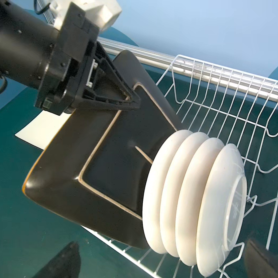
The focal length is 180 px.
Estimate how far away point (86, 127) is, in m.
0.184
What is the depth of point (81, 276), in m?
0.341
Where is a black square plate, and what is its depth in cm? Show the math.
Location: (105, 171)
Endpoints: (81, 225), (147, 73)
Apparent span = sqrt((147 - 81)**2 + (225 - 73)**2) = 166 px
Real span ~ 19.1 cm
Distance from the camera = focal length * real span / apparent span = 180 * 19.1 / 166 = 20.7 cm
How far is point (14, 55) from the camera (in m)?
0.140
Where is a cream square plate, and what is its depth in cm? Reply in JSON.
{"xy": [39, 130], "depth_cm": 52.8}
